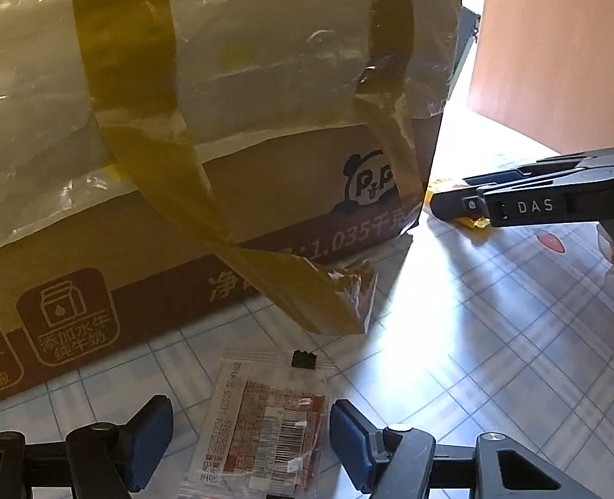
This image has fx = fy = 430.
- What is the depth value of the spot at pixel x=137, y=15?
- Roughly 4 in
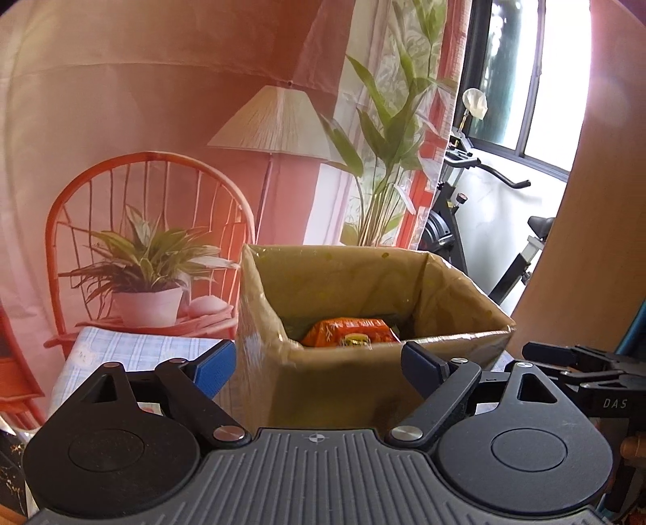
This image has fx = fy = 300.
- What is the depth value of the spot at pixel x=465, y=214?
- Roughly 62 in
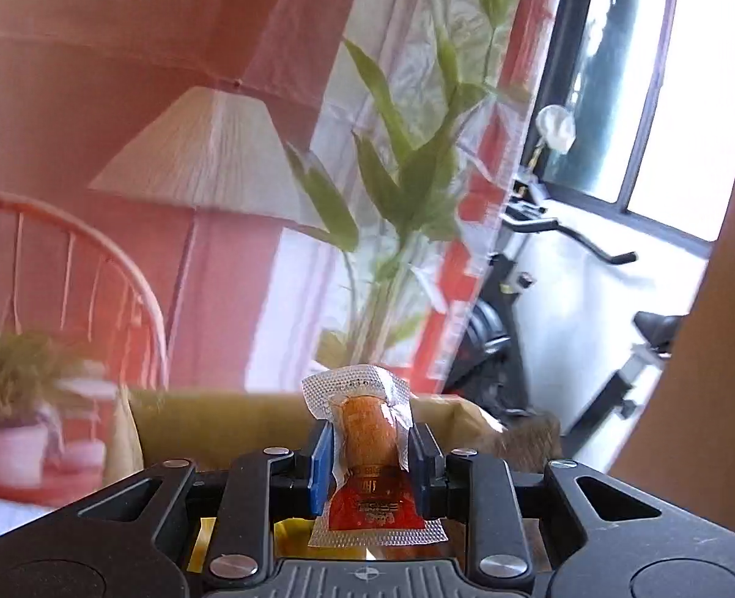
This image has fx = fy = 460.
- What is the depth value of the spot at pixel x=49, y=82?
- Roughly 12 in
